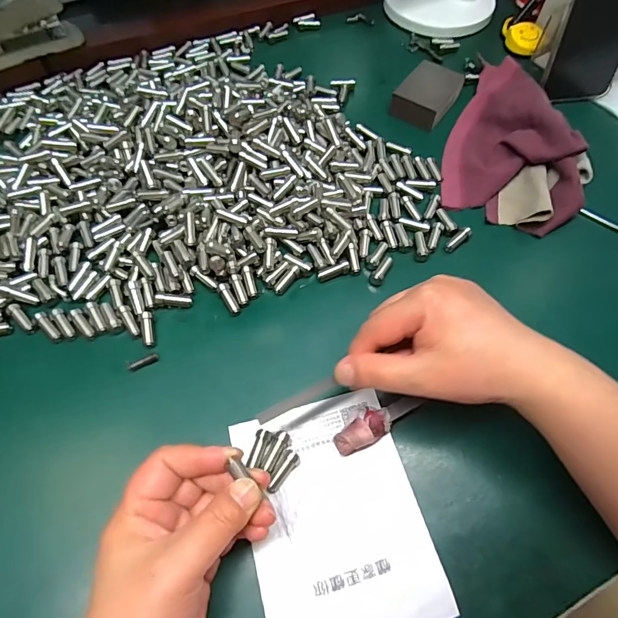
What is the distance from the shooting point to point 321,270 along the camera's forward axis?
1.149ft

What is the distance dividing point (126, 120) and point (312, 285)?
0.784ft

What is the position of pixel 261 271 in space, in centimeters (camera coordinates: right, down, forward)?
(-3.8, -3.0, 34.5)

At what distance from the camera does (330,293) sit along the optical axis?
1.142 ft

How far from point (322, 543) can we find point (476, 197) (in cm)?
31.7

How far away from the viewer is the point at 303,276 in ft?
1.157

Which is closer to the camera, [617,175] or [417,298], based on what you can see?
[417,298]

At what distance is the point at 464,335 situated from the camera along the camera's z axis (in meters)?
0.234

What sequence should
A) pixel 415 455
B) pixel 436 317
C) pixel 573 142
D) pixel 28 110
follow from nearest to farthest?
pixel 436 317 < pixel 415 455 < pixel 573 142 < pixel 28 110

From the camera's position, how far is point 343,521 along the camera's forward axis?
0.865 ft

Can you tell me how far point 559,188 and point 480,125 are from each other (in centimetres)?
10.7

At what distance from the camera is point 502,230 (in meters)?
0.387

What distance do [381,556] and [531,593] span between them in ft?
0.286

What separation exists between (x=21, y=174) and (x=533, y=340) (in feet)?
1.407

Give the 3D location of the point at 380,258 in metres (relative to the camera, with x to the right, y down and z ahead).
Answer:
(0.059, -0.042, 0.353)

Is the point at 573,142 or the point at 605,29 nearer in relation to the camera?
the point at 573,142

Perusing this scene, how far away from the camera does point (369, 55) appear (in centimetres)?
52.3

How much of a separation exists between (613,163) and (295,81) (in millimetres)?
365

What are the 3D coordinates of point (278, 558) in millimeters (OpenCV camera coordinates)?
(-18, 147, 251)

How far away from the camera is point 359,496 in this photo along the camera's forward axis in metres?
0.272

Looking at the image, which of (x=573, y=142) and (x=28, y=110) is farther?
(x=28, y=110)

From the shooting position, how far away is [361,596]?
0.792ft

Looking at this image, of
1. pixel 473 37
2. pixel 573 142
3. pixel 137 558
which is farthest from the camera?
pixel 473 37
